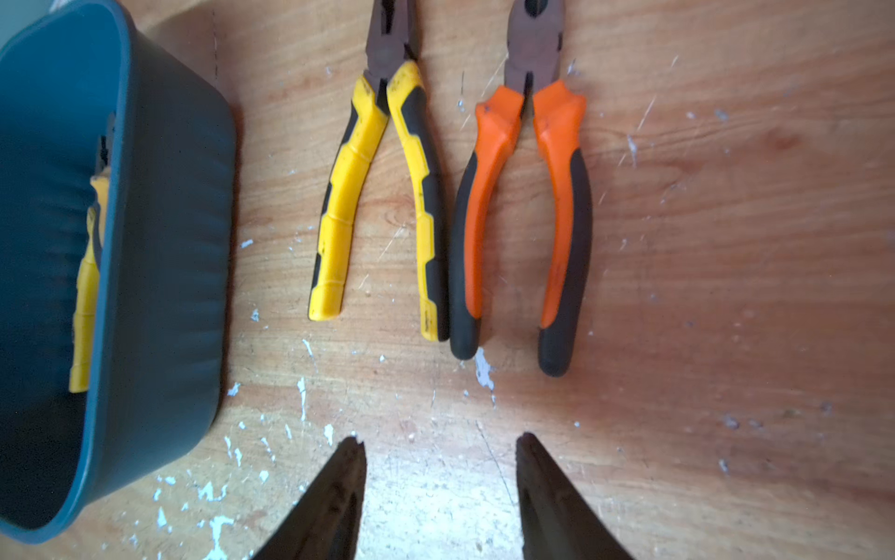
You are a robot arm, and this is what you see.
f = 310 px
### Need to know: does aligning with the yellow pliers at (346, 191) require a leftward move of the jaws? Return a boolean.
True

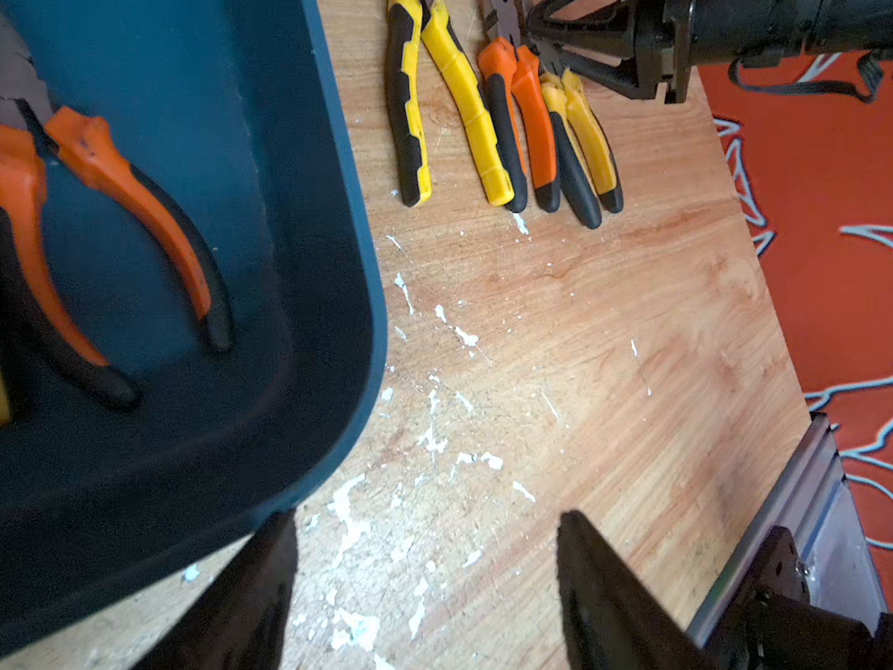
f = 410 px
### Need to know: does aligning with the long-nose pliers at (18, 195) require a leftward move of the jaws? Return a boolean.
True

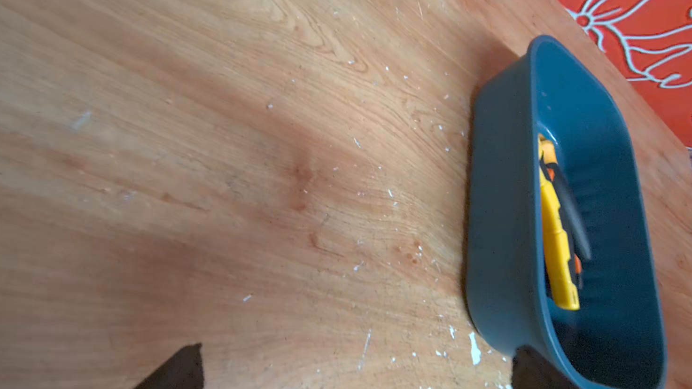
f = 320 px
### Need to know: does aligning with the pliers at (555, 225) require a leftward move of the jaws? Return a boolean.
False

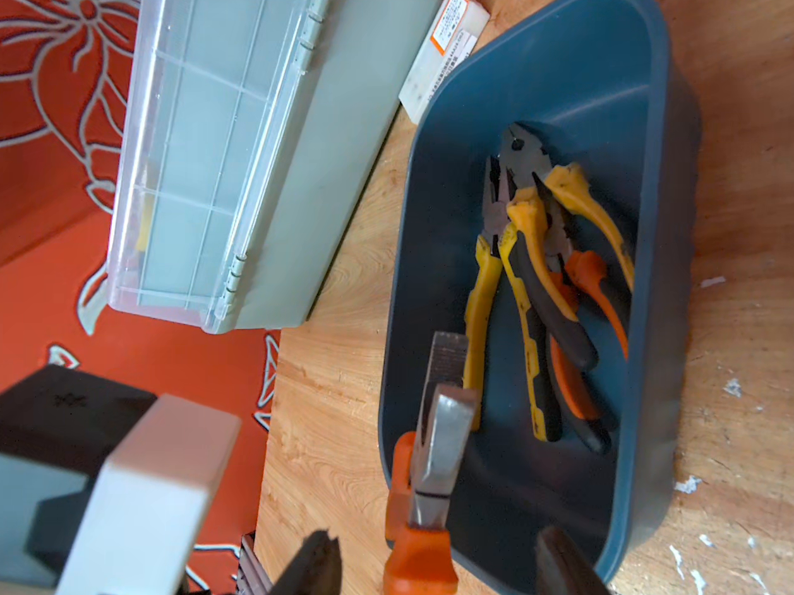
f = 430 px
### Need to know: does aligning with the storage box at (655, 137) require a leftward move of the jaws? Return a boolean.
False

